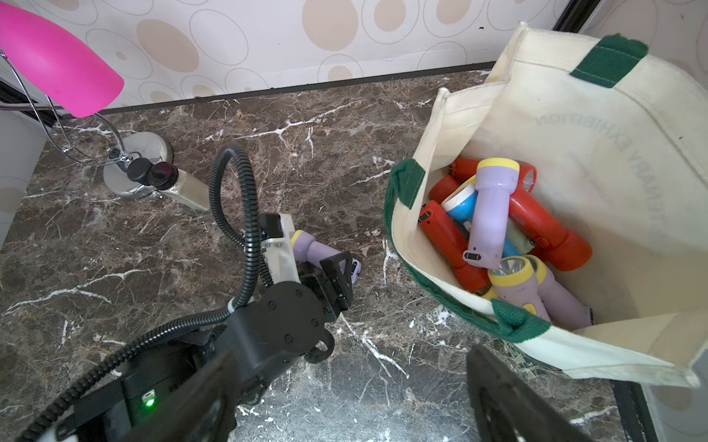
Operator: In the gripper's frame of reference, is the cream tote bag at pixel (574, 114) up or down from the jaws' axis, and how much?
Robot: up by 0.063 m
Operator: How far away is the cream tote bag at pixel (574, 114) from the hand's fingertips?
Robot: about 0.342 m
